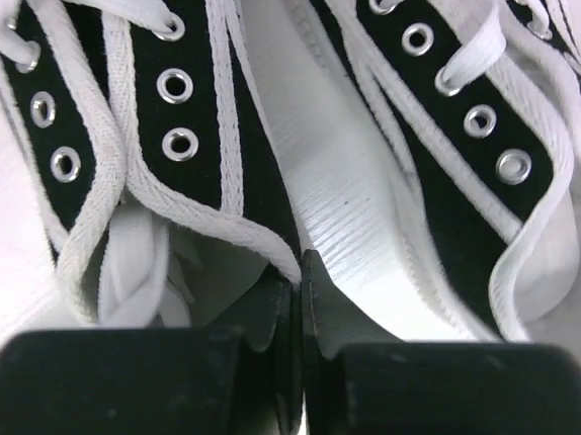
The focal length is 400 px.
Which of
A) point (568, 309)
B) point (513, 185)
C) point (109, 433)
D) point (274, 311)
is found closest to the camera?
point (109, 433)

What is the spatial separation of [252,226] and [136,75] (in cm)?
4.8

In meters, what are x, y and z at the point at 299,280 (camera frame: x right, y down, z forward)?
(0.002, 0.018, 0.111)

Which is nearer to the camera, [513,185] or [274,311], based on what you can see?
[274,311]

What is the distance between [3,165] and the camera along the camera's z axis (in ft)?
0.545

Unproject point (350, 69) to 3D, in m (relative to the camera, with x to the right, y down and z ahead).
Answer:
(0.020, -0.050, 0.132)

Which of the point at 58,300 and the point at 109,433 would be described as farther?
the point at 58,300

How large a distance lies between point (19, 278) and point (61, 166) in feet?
0.374

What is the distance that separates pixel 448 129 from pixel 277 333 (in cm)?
7.9

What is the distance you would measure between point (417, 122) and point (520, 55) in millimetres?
35

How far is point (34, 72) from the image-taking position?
0.099 meters

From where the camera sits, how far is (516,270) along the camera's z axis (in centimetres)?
11.8

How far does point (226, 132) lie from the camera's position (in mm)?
102

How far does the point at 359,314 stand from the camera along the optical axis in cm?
8.8

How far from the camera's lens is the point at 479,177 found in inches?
4.47

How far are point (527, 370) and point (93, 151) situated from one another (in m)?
0.097

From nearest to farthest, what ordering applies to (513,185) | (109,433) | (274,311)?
(109,433) → (274,311) → (513,185)

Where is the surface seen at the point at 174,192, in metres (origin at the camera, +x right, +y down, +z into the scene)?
(-0.029, -0.006, 0.098)

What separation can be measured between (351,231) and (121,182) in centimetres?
12.6

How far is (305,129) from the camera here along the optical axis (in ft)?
0.588

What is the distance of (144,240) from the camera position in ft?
0.332

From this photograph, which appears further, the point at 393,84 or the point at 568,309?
the point at 568,309

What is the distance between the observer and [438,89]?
114 mm
